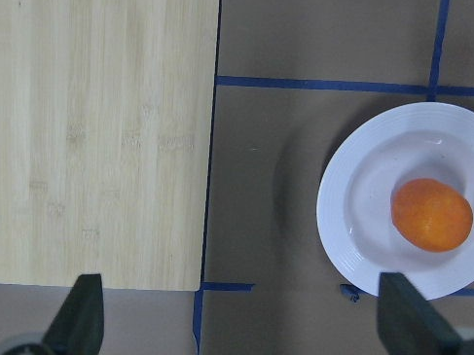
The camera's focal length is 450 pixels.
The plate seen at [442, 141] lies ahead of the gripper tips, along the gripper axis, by 32.5 centimetres.
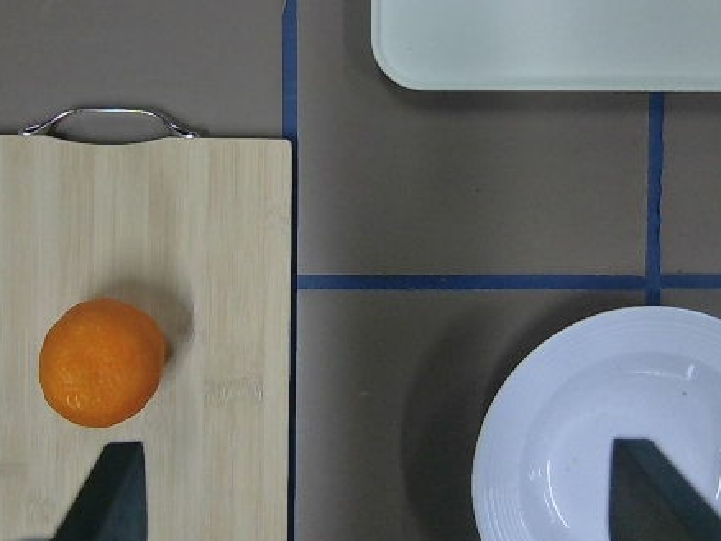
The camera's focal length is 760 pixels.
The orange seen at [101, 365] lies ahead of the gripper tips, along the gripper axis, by 25.7 centimetres.
